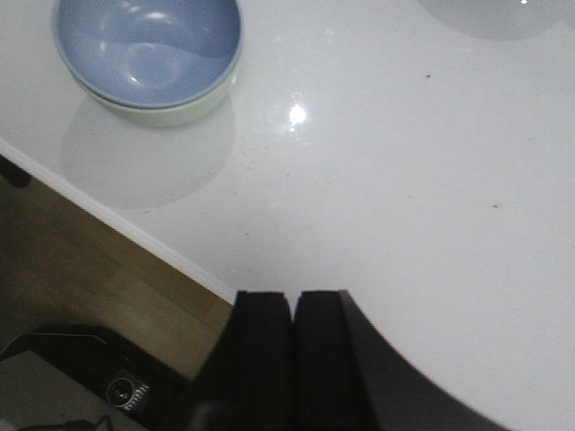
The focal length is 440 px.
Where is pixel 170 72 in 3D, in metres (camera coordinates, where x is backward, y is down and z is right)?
(-0.381, -0.114, -0.098)

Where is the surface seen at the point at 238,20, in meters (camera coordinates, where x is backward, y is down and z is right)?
(-0.342, -0.142, -0.036)

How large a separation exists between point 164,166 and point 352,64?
0.649ft

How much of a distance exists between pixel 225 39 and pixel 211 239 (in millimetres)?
163

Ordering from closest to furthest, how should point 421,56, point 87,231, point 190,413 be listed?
1. point 190,413
2. point 421,56
3. point 87,231

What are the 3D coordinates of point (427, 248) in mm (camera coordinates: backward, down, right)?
(-353, 34, 113)

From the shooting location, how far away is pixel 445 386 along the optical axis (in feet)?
1.03

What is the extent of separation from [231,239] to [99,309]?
0.83m

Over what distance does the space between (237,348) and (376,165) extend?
1.018ft

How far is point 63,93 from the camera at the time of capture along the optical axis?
1.263 ft

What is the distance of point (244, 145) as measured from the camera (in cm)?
37.7

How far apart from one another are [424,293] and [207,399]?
0.29 m

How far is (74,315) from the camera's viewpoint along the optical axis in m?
1.04

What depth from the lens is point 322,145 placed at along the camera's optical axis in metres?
0.38

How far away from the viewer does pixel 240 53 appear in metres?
0.33

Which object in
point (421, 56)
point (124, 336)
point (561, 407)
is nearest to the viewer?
point (561, 407)

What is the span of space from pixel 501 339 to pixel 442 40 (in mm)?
280

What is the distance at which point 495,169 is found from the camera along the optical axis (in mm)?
384

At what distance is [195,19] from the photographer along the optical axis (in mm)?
379

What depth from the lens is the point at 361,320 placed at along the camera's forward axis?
0.10 metres

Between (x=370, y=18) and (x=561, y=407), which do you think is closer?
(x=561, y=407)

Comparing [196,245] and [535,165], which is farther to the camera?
[535,165]

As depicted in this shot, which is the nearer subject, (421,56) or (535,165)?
(535,165)
